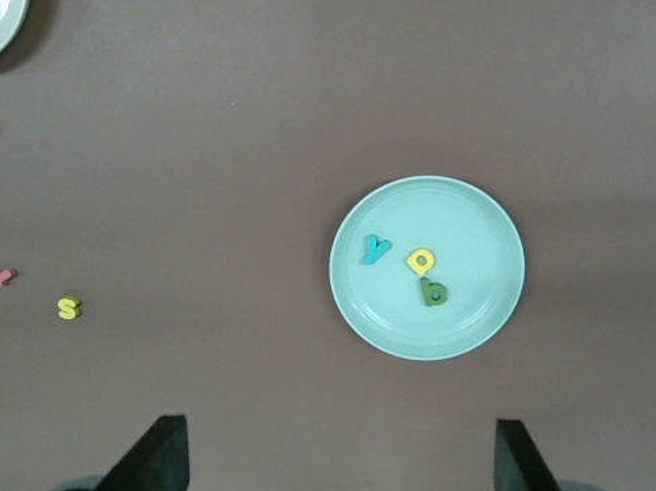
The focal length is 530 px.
(1) teleop check: sideways distance from claw to the blue plate at <433, 306>?
Solution: right: 7.2 cm
(2) Robot, how far forward along the tool axis is the blue plate at <433, 306> from your fingertips?
Solution: 40.1 cm
